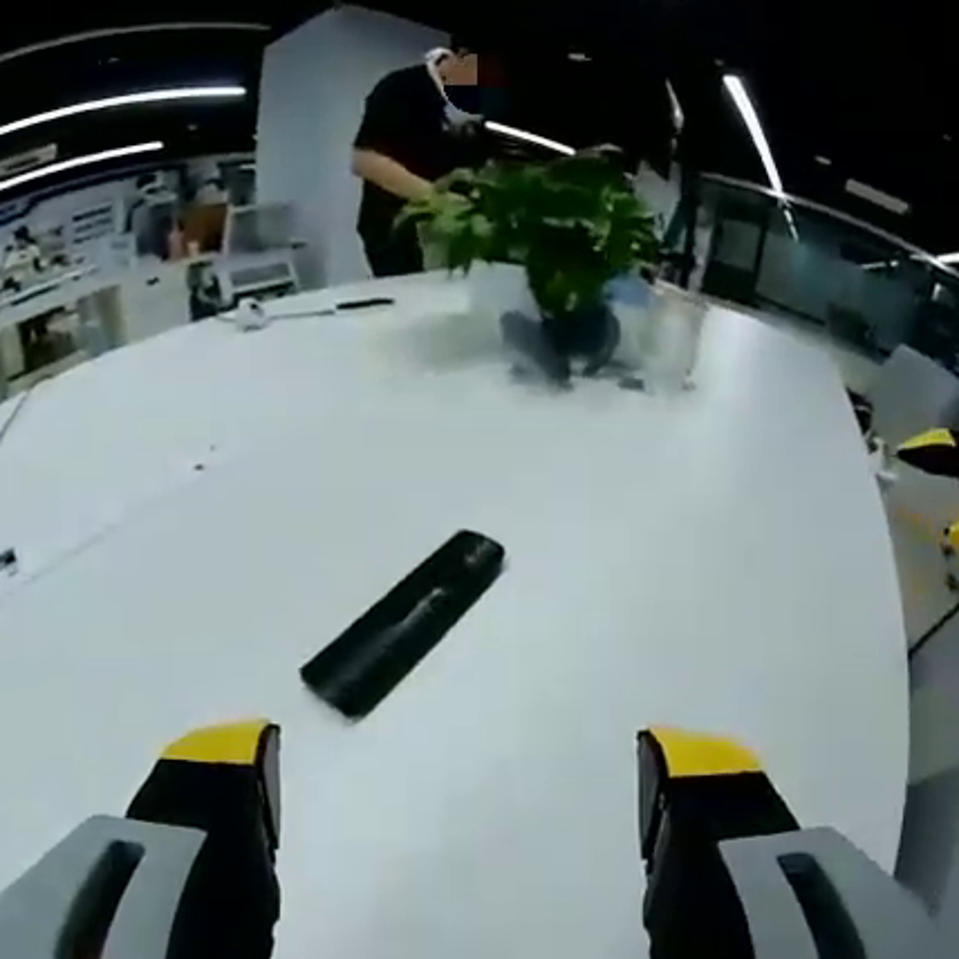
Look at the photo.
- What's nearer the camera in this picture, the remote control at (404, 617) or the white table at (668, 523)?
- Should be the remote control.
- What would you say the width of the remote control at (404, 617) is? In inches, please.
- About 1.6 in across.
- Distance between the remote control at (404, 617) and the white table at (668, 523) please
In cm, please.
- Best guess: 23.0 cm.
